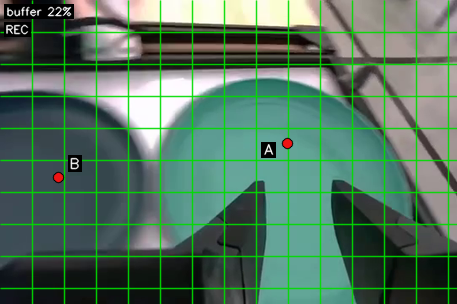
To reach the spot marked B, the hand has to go left.
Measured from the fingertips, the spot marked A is 207 mm away.
